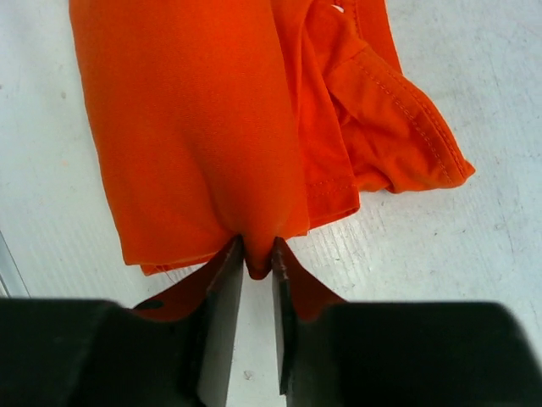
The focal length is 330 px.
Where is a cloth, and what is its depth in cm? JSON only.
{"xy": [246, 118], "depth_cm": 13.9}
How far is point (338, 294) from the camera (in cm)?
8.5
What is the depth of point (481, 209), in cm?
20.2
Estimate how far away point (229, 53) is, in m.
0.138
